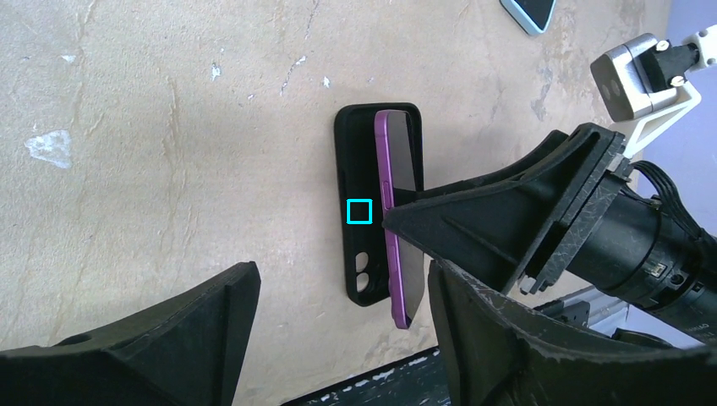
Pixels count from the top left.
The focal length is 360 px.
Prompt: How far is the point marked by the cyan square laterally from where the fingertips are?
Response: 0.5cm to the right.

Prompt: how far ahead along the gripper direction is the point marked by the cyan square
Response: 9.6cm.

